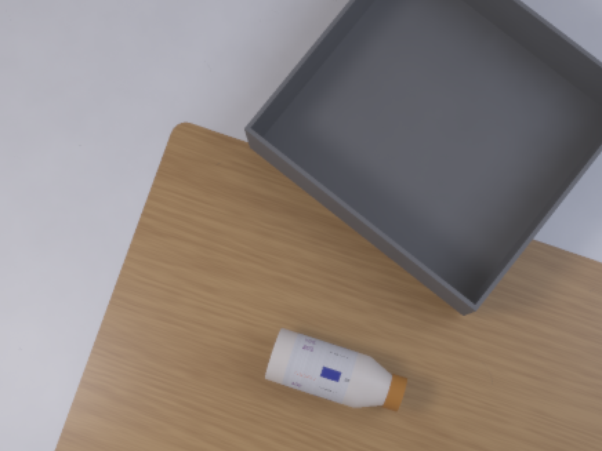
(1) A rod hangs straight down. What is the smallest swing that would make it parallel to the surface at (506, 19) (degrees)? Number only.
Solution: 0
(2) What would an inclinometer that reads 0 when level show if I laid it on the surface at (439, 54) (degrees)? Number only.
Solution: 0
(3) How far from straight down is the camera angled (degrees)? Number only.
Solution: 9
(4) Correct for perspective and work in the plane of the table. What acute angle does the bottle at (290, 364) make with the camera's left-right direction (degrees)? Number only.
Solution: 18
